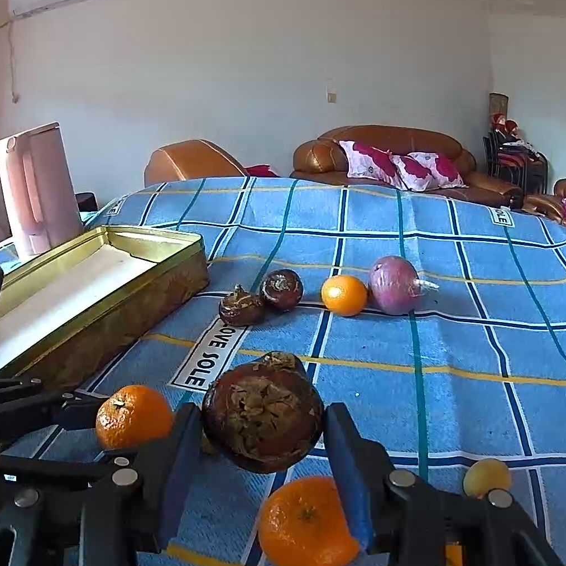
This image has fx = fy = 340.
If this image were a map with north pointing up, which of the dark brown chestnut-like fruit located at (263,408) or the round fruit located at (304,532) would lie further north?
the dark brown chestnut-like fruit
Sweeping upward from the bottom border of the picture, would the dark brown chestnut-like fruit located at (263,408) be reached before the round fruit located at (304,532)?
no
